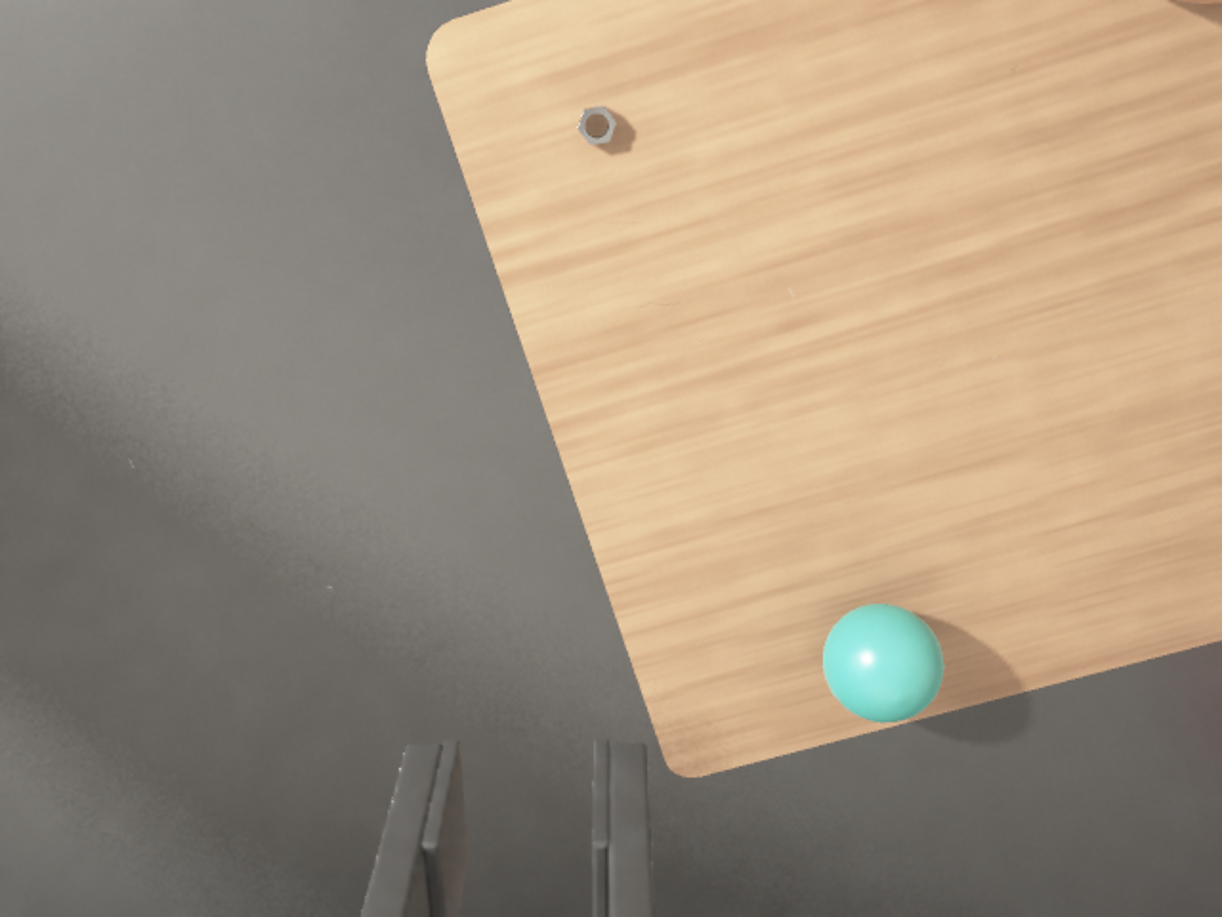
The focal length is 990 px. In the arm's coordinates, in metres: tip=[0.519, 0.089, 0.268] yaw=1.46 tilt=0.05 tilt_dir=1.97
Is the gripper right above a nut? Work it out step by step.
Nut: pixel (596, 138)
Where the gripper would land: (548, 331)
Error right in the image ≈ 0.015 m
Error up in the image ≈ 0.058 m
Image right, in the arm's axes = (cos(yaw), sin(yaw)) = (cos(1.46), sin(1.46)) = (0.111, 0.994)
Image up, in the arm's axes = (-sin(yaw), cos(yaw)) = (-0.994, 0.111)
Move = error right × image right + error up × image up = 0.015 × (0.111, 0.994) + 0.058 × (-0.994, 0.111) = (-0.056, 0.021) m
New position = tip + move = (0.519, 0.089) + (-0.056, 0.021) = (0.463, 0.110) m
Distance to move = √((-0.056)² + 0.021²) = 0.060 m
Lined up (within 0.02 m)? 0.060 ≥ 0.02, so no
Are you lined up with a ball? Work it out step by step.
Ball: pixel (883, 663)
Where the gripper would land: (548, 331)
Error right in the image ≈ 0.105 m
Error up in the image ≈ -0.101 m
Image right, in the arm's axes = (cos(yaw), sin(yaw)) = (cos(1.46), sin(1.46)) = (0.111, 0.994)
Image up, in the arm's axes = (-sin(yaw), cos(yaw)) = (-0.994, 0.111)
Move = error right × image right + error up × image up = 0.105 × (0.111, 0.994) + (-0.101) × (-0.994, 0.111) = (0.112, 0.093) m
New position = tip + move = (0.519, 0.089) + (0.112, 0.093) = (0.631, 0.182) m
Distance to move = √(0.112² + 0.093²) = 0.146 m
Lined up (within 0.02 m)? 0.146 ≥ 0.02, so no
